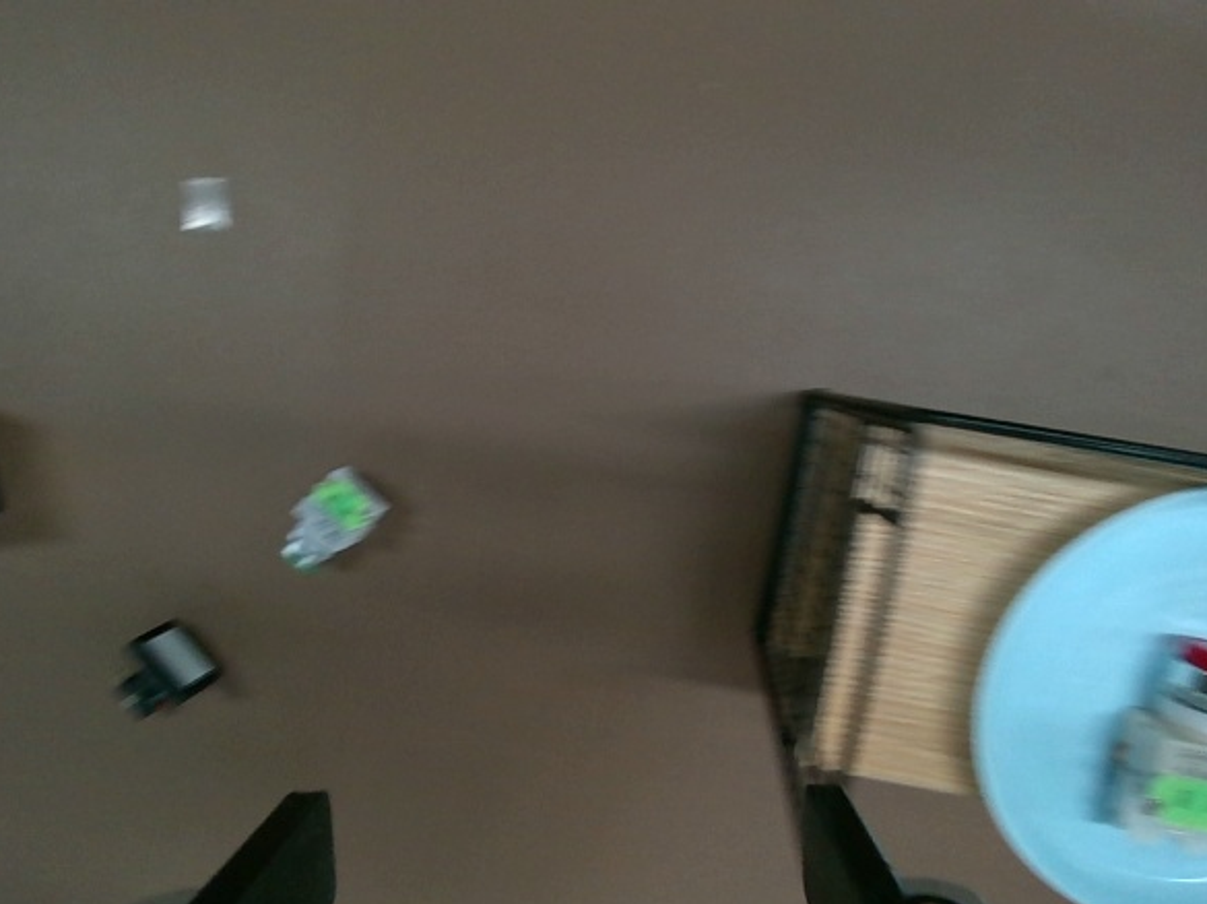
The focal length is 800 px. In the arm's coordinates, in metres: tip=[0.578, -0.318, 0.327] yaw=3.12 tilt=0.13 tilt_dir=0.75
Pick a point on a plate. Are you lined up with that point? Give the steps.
Plate: pixel (1183, 562)
Going straight down, the gripper lands at: (659, 507)
Error right in the image ≈ 0.212 m
Error up in the image ≈ 0.011 m (measured parallel to the ground, though from here the point appears below the landing spot)
Image right, in the arm's axes = (cos(yaw), sin(yaw)) = (cos(3.12), sin(3.12)) = (-1.000, 0.022)
Image up, in the arm's axes = (-sin(yaw), cos(yaw)) = (-0.022, -1.000)
Move = error right * image right + error up * image up = 0.212 * (-1.000, 0.022) + 0.011 * (-0.022, -1.000) = (-0.212, -0.006) m
Target = tip + move = (0.578, -0.318) + (-0.212, -0.006) = (0.366, -0.324) m
Length of the move = sqrt((-0.212)^2 + (-0.006)^2) = 0.212 m
Lined up (within 0.02 m)? 0.212 >= 0.02, so no
